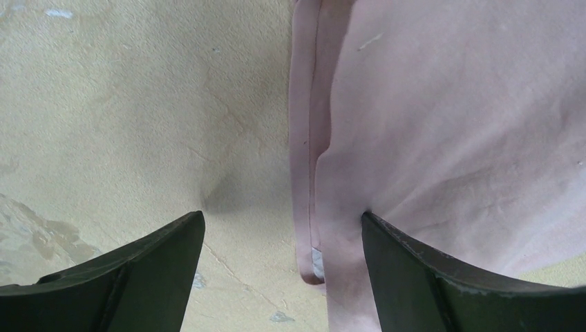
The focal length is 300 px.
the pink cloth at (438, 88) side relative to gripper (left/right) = right
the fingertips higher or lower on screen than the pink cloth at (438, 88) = lower
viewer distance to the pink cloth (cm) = 11
